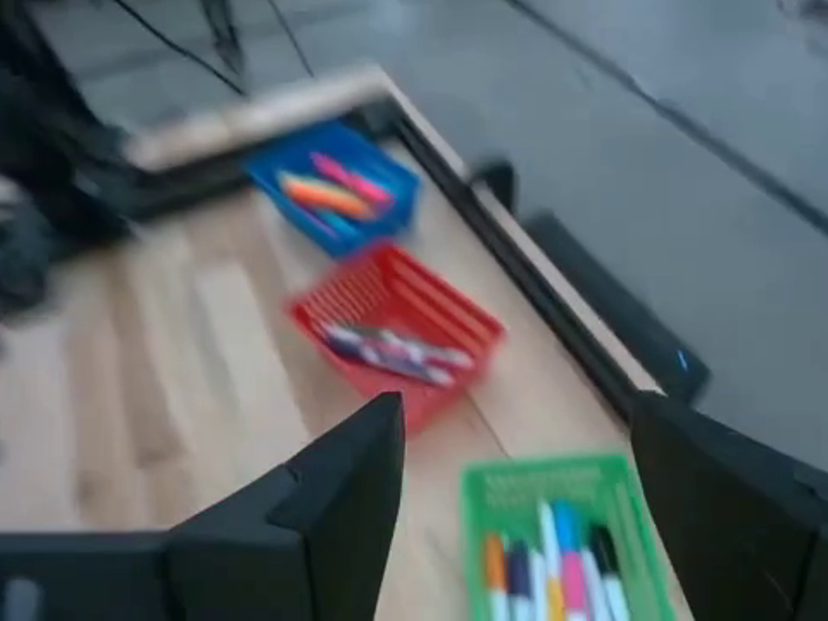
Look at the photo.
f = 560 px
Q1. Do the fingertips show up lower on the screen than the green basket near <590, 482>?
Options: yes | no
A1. no

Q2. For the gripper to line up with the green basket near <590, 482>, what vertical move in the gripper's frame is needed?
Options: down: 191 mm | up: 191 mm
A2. down: 191 mm

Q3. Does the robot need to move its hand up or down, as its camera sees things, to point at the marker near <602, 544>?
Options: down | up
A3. down

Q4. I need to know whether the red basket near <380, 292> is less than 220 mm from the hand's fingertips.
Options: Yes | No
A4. No

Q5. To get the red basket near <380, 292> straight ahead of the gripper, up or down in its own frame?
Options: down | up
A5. down

